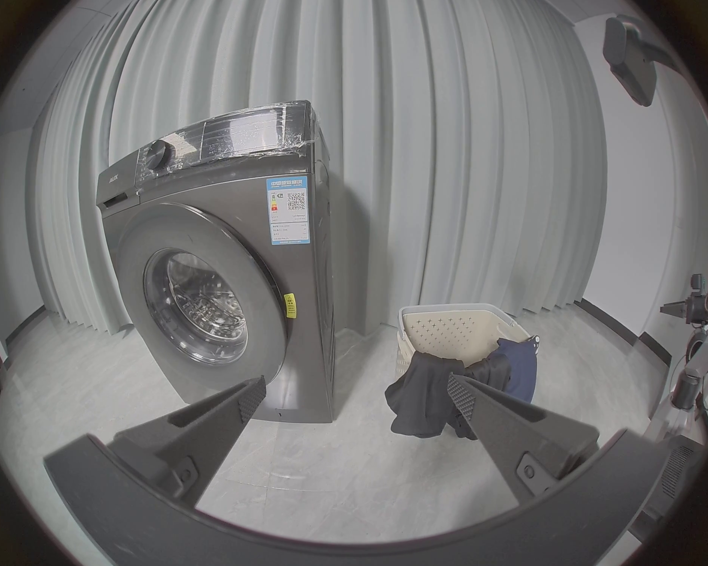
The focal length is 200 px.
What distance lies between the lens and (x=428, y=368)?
37.6 centimetres

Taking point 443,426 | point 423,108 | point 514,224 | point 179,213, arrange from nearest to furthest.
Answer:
point 179,213 < point 443,426 < point 423,108 < point 514,224

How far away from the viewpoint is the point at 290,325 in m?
0.381

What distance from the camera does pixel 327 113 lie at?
60.3 centimetres

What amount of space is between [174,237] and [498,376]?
745 millimetres

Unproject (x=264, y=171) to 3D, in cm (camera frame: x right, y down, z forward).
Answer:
(-13.8, -17.3, 26.3)

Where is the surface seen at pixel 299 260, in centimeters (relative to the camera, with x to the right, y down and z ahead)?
(-9.4, -3.8, 32.8)

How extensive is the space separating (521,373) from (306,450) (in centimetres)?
64.0

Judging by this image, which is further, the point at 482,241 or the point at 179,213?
the point at 482,241

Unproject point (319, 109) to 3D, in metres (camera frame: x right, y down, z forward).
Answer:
(-0.130, -0.655, 0.583)

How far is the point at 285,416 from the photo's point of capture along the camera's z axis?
1.726 ft

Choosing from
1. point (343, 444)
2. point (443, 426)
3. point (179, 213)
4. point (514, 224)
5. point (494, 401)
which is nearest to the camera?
point (494, 401)

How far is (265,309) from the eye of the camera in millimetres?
319

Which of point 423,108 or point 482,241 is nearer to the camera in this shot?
point 423,108

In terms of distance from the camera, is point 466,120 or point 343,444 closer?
point 343,444

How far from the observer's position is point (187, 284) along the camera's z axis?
15.94 inches

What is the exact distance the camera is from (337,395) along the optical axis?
2.222 ft

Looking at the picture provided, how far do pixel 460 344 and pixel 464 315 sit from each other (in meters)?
0.131

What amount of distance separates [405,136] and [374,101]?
195 millimetres

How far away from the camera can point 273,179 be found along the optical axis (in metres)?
0.269

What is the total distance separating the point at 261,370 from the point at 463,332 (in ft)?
2.171

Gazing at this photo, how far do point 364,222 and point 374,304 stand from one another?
1.309 ft

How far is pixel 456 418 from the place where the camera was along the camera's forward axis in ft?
1.368
